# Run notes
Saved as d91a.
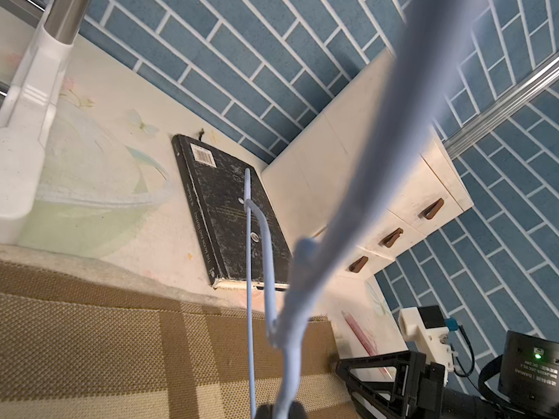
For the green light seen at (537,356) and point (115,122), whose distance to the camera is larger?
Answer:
point (115,122)
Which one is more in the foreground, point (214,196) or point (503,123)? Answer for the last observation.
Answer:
point (214,196)
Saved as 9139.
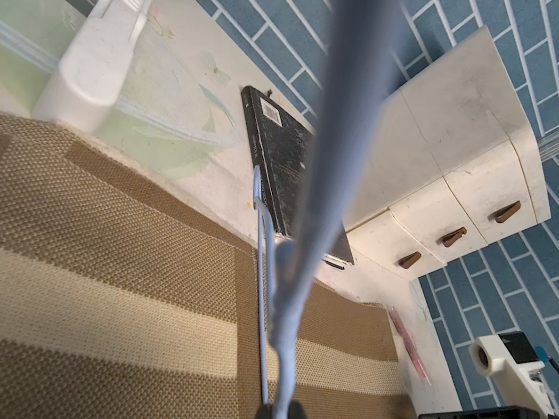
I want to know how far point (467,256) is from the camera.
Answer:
about 0.727 m
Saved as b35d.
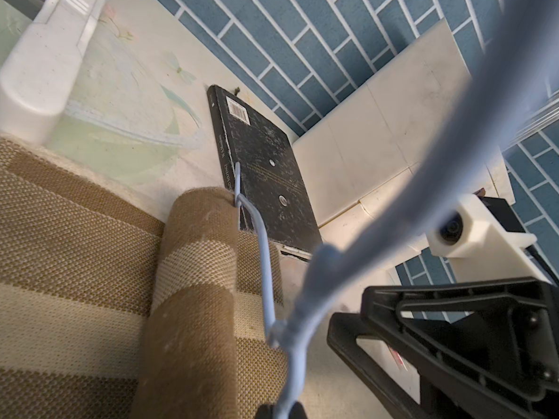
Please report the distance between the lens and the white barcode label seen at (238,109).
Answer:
about 0.429 m
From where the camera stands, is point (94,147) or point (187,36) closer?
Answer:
point (94,147)
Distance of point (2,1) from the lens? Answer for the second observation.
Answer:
about 0.212 m
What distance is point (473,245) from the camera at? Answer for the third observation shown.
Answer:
about 0.172 m
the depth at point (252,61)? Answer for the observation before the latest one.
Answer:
about 0.513 m
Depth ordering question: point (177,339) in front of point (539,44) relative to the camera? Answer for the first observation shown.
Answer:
yes
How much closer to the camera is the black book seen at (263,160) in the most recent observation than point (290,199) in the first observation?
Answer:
0.127 m
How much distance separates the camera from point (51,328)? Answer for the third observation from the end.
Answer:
about 0.178 m
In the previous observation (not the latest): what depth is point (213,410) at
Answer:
about 0.159 m
